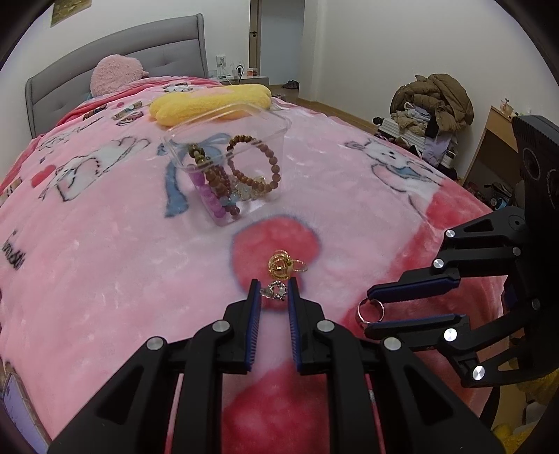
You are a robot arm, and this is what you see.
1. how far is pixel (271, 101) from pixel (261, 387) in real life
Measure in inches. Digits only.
25.9
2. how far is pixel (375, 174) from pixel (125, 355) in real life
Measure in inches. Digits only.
12.1
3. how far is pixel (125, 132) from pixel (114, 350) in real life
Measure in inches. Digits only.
19.5
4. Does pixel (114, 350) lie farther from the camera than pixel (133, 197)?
nope
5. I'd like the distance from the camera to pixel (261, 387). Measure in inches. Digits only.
3.7
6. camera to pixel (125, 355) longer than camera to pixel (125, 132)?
nope
